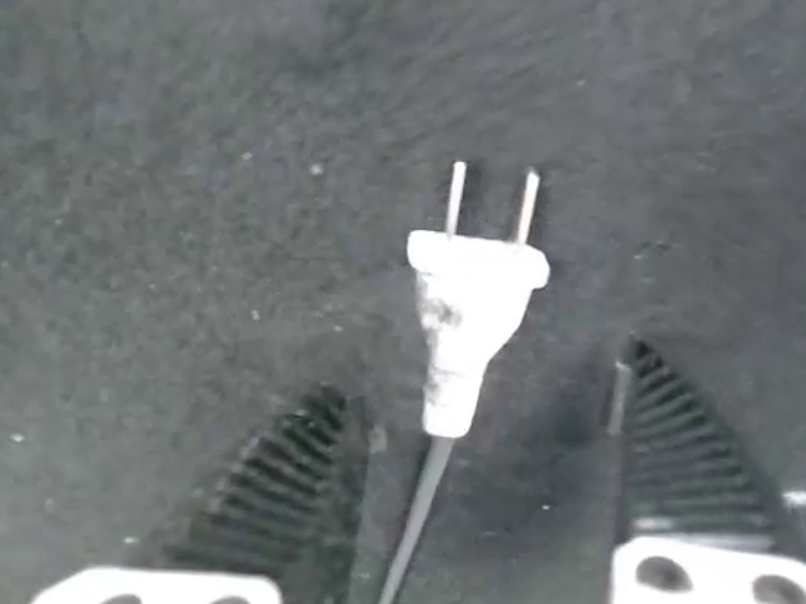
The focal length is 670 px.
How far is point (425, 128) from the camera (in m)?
0.116
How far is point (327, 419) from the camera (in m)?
0.110
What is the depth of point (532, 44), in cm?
11.3
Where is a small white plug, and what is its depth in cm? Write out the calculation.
Position in the image: (476, 283)
Edge pixels: (418, 303), (531, 293)
Apparent span = sqrt((531 - 418)**2 + (303 - 293)**2) = 113 px
True span ~ 2.1 cm
Distance = focal length * true span / apparent span = 670 * 2.1 / 113 = 12.5 cm
